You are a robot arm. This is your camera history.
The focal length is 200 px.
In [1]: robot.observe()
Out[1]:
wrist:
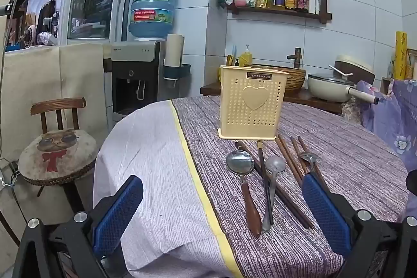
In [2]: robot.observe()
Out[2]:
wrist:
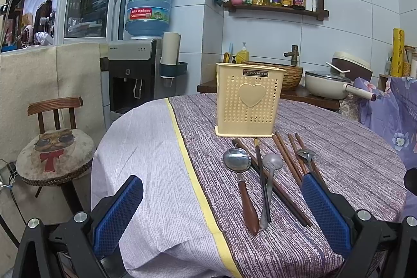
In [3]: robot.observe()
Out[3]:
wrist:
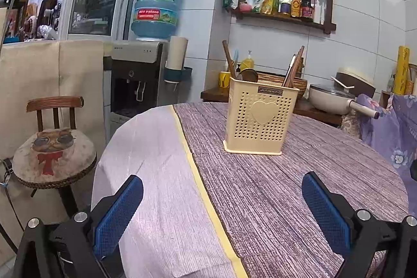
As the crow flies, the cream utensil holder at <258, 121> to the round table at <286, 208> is 18.9 centimetres.
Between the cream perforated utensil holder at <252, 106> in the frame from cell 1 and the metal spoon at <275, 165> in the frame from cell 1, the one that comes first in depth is the metal spoon.
